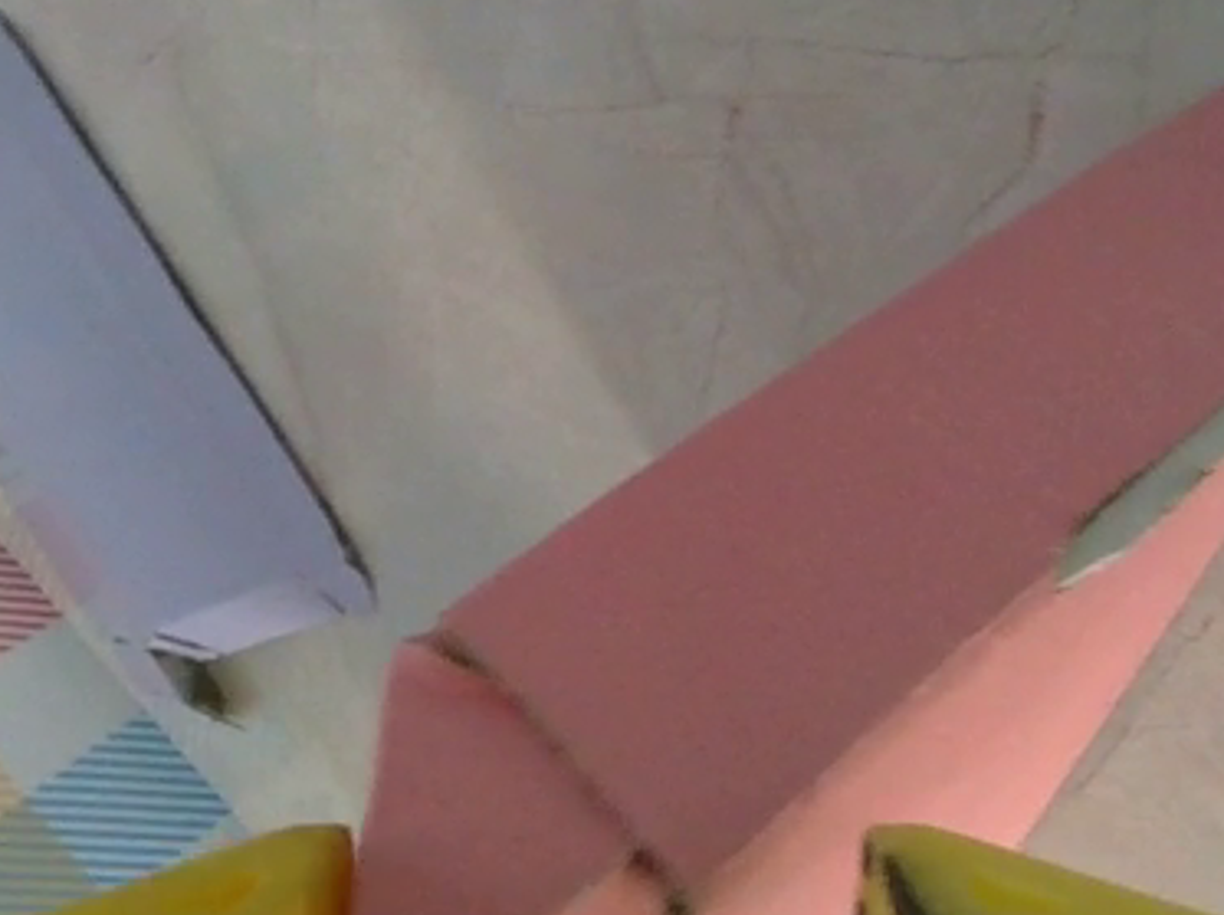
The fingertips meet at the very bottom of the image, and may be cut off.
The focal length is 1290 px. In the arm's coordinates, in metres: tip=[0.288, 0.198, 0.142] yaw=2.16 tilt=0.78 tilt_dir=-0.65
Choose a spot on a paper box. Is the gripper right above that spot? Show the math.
Paper box: at (874, 605)
Going straight down, the gripper lands at: (605, 890)
Offset right in the image: about 0.004 m
Offset up in the image: about 0.011 m
Image right, in the arm's axes = (cos(yaw), sin(yaw)) = (cos(2.16), sin(2.16)) = (-0.556, 0.831)
Image up, in the arm's axes = (-sin(yaw), cos(yaw)) = (-0.831, -0.556)
Move = offset right * image right + offset up * image up = 0.004 * (-0.556, 0.831) + 0.011 * (-0.831, -0.556) = (-0.011, -0.003) m
Goal = tip + move = (0.288, 0.198) + (-0.011, -0.003) = (0.277, 0.195) m
Length of the move = sqrt((-0.011)^2 + (-0.003)^2) = 0.011 m
Lined up (within 0.02 m)? 0.011 < 0.02, so yes
